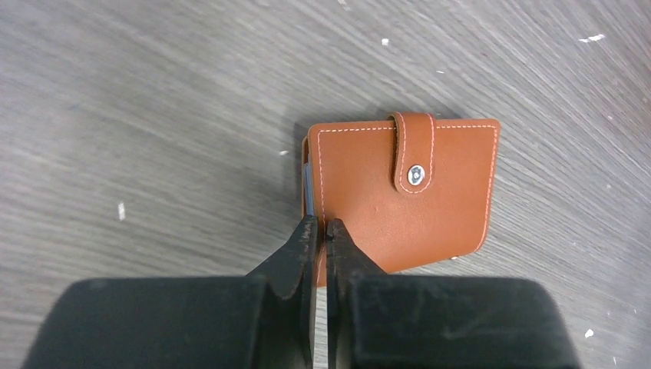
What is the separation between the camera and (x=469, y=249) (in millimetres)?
180

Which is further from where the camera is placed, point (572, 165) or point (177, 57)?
point (572, 165)

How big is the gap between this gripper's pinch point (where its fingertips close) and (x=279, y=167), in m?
0.032

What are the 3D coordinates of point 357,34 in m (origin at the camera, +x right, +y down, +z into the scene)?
(0.015, -0.070, 0.153)

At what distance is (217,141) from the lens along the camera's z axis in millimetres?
139

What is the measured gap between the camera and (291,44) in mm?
143

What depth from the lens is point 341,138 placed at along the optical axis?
0.141 metres

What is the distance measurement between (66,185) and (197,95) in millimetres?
58

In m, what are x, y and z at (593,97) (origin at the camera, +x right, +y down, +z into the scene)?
(0.186, -0.062, 0.228)

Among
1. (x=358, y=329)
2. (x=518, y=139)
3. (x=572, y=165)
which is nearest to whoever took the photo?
(x=358, y=329)

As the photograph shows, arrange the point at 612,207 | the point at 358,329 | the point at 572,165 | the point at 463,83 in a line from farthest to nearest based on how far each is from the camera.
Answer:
the point at 612,207, the point at 572,165, the point at 463,83, the point at 358,329

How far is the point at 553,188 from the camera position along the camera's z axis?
0.228 meters

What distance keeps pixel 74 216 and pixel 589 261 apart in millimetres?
340

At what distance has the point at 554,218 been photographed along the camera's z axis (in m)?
0.235

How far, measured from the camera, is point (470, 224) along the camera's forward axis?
0.175m

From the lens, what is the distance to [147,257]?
0.136 meters

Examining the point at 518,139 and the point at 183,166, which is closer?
the point at 183,166

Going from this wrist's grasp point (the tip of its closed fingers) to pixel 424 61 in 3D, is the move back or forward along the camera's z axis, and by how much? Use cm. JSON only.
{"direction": "forward", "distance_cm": 2.1}

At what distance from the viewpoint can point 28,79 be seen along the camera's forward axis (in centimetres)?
11.1

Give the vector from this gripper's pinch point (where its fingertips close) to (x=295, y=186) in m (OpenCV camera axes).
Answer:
(-0.011, -0.018, 0.006)

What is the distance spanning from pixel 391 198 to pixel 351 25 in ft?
0.268

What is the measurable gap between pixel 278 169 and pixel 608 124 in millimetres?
247

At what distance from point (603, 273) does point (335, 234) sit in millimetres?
281

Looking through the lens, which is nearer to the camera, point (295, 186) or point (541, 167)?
point (295, 186)

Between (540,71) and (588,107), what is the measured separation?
56 mm

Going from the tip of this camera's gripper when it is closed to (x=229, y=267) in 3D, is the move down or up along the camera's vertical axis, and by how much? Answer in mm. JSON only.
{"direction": "down", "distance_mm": 19}

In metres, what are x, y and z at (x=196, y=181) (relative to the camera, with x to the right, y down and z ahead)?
(-0.054, -0.002, 0.138)
